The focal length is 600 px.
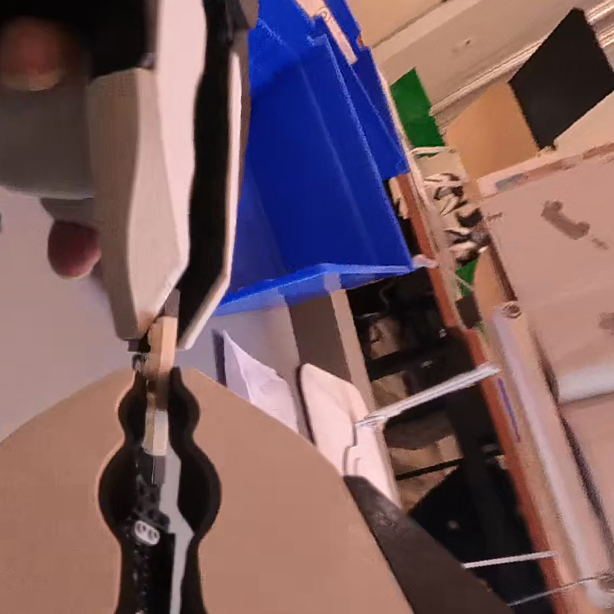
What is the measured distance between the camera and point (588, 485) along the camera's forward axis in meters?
0.436

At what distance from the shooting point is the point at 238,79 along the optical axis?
0.191 m

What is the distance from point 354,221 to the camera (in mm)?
559

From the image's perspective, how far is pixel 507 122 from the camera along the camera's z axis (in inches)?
88.25
